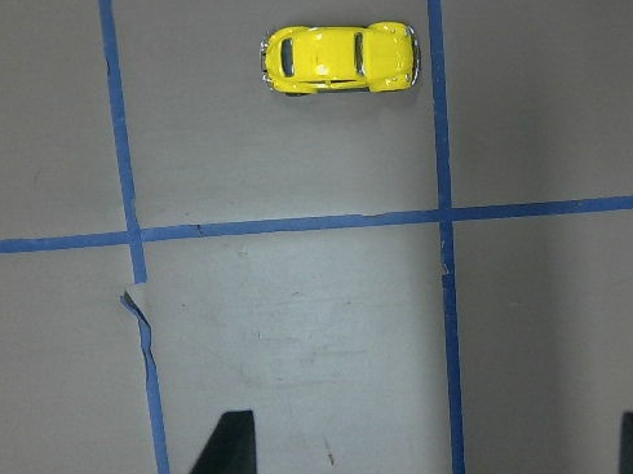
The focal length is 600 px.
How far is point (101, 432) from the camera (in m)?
0.488
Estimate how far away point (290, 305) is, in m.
0.470
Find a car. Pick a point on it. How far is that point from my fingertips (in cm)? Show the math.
Where the fingertips would meet: pixel (433, 426), depth ≈ 16.0 cm
Car: pixel (376, 57), depth ≈ 41.4 cm
Ahead = object depth - fingertip depth = 41.4 - 16.0 = 25.4 cm
Right of the fingertips ≈ -2.0 cm
Down from the fingertips ≈ -16.4 cm
Total distance = √(ahead² + right² + down²) = √(25.4² + (-2.0)² + (-16.4)²) = 30.3 cm
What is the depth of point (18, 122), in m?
0.454
